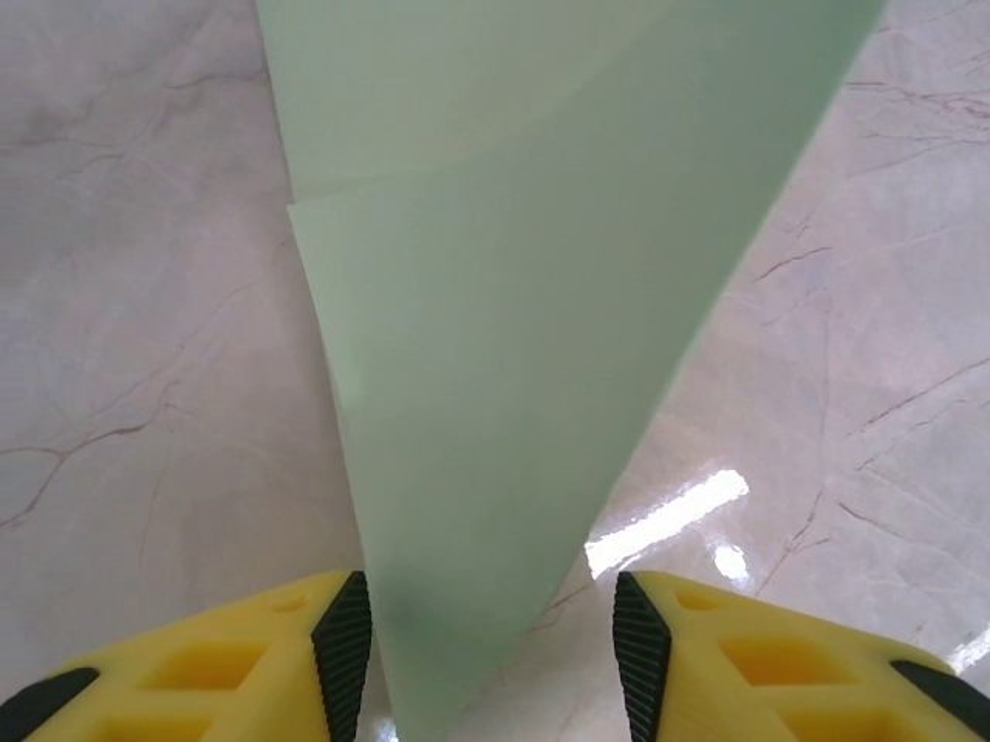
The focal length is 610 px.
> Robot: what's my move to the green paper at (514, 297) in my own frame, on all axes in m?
0.004 m right, 0.036 m up, 0.038 m forward
